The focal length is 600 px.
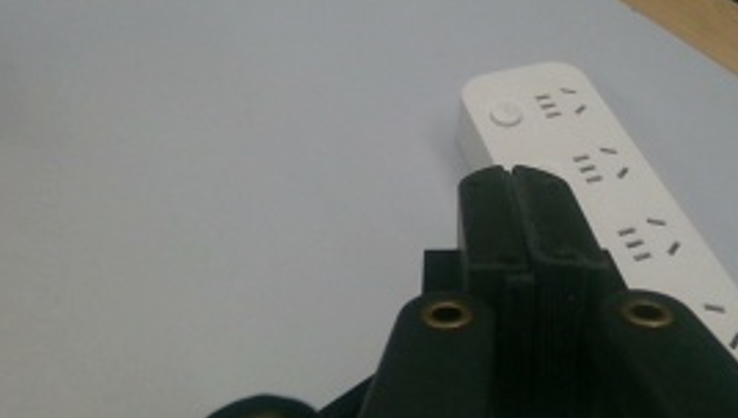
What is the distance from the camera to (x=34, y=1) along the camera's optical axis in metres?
0.39

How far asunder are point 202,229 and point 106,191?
54 mm

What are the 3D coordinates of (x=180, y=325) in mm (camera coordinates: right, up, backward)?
(-75, -47, -256)

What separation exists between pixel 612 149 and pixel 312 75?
0.564 ft

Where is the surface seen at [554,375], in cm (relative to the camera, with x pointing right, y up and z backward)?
(2.5, -2.2, -7.7)

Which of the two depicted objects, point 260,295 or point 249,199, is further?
point 249,199

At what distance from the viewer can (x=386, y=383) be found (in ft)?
0.20

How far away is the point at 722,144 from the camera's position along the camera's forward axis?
296 millimetres

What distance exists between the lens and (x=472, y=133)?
278 mm

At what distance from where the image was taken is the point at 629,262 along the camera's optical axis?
22.3 cm

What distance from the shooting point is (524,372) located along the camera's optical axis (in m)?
0.08

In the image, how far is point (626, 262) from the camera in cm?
22.3

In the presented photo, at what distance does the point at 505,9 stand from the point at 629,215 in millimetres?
190

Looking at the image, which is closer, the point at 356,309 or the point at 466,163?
the point at 356,309

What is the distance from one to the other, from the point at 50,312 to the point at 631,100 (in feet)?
0.98

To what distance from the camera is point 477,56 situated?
34.7 centimetres

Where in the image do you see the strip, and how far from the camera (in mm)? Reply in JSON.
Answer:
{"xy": [609, 191], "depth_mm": 244}

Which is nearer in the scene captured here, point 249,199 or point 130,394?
point 130,394
